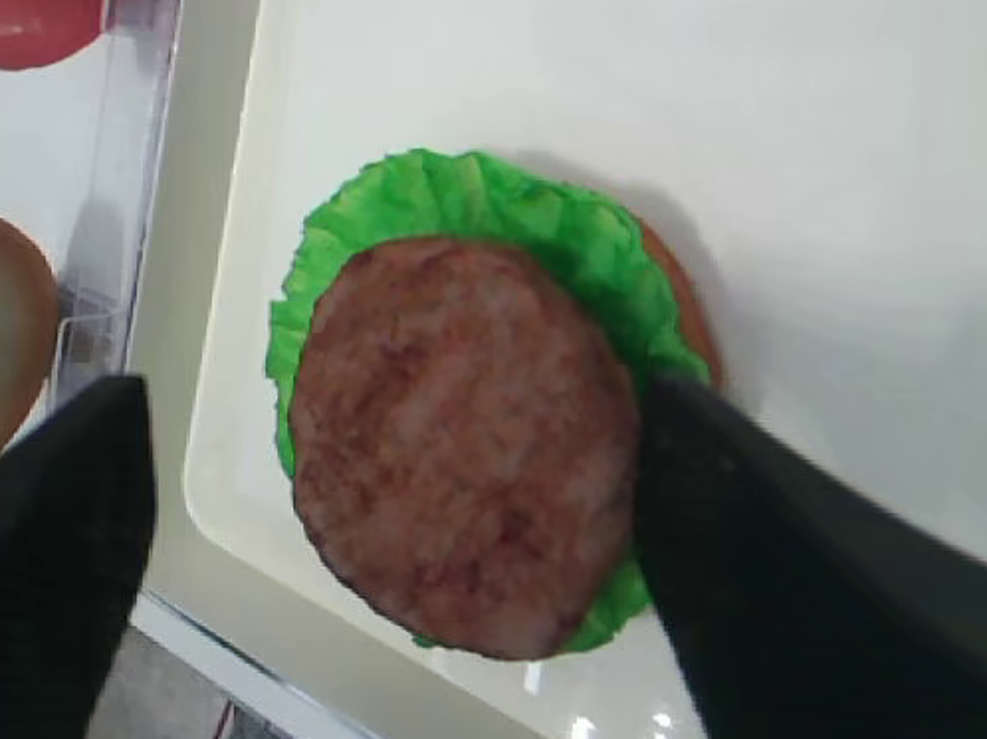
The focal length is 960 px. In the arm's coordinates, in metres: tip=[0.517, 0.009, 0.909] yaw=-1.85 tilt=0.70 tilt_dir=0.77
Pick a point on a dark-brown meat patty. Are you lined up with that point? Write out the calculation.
Dark-brown meat patty: pixel (462, 413)
Going straight down, the gripper lands at: (666, 341)
Error right in the picture ≈ -0.033 m
Error up in the picture ≈ -0.015 m
Picture right, in the arm's axes = (cos(yaw), sin(yaw)) = (cos(-1.85), sin(-1.85)) = (-0.276, -0.961)
Picture up, in the arm's axes = (-sin(yaw), cos(yaw)) = (0.961, -0.276)
Move = error right × picture right + error up × picture up = -0.033 × (-0.276, -0.961) + (-0.015) × (0.961, -0.276) = (-0.005, 0.036) m
New position = tip + move = (0.517, 0.009) + (-0.005, 0.036) = (0.512, 0.045) m
Length of the move = √((-0.005)² + 0.036²) = 0.036 m
Lined up (within 0.02 m)? 0.036 ≥ 0.02, so no
